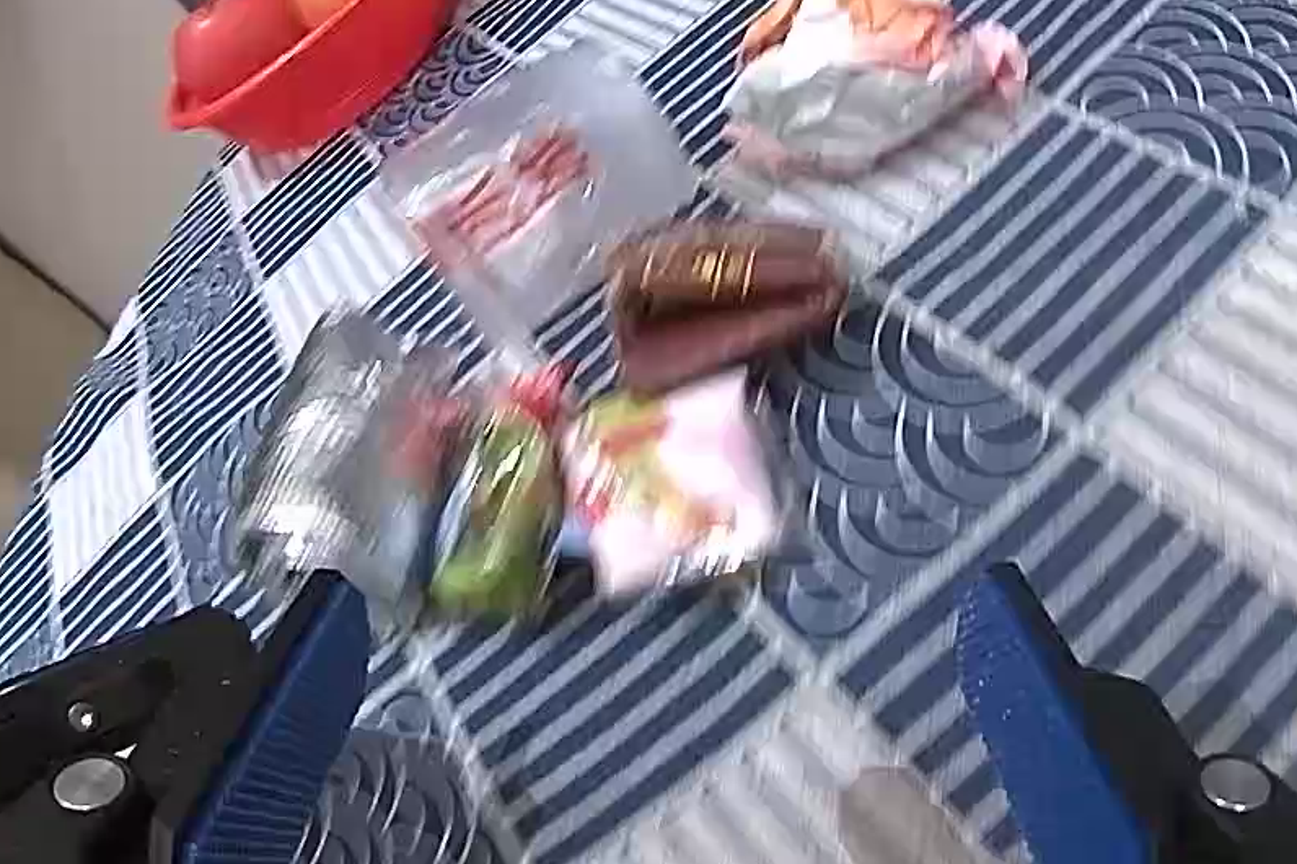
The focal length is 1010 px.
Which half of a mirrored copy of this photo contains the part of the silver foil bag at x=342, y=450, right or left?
right
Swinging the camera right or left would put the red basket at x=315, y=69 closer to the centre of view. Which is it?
left
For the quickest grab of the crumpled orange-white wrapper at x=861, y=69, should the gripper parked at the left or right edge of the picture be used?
right
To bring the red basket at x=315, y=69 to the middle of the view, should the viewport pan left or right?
left
